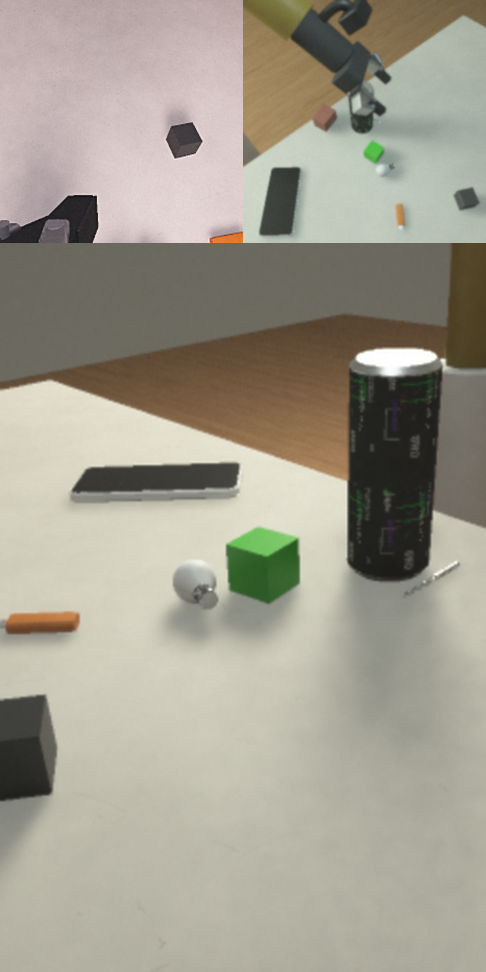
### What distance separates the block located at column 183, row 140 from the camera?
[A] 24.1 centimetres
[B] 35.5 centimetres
B

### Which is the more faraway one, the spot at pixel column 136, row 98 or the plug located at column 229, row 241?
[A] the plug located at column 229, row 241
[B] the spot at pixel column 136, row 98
B

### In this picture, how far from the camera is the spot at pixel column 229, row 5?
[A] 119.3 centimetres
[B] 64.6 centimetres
B

